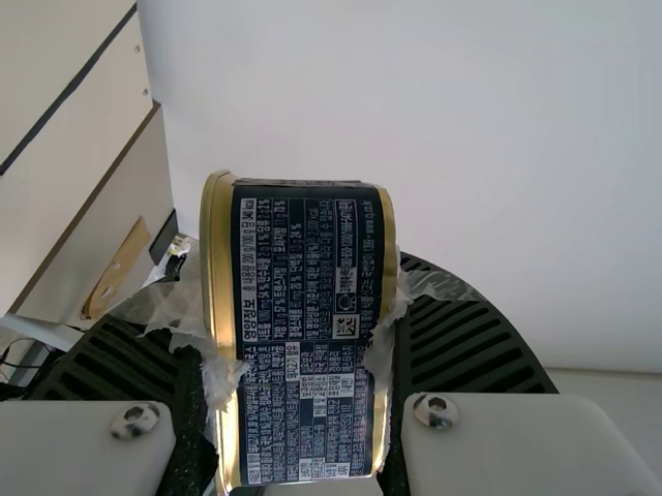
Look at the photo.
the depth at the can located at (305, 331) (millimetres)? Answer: 99 mm
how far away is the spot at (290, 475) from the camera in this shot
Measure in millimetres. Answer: 107 mm
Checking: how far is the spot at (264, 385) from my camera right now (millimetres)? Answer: 101 mm
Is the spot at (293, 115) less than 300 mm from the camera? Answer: nope
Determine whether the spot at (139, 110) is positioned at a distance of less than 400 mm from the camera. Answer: nope
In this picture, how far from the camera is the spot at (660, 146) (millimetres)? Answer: 659 mm
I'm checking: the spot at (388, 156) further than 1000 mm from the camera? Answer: nope
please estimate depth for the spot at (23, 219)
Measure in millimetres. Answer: 652 mm
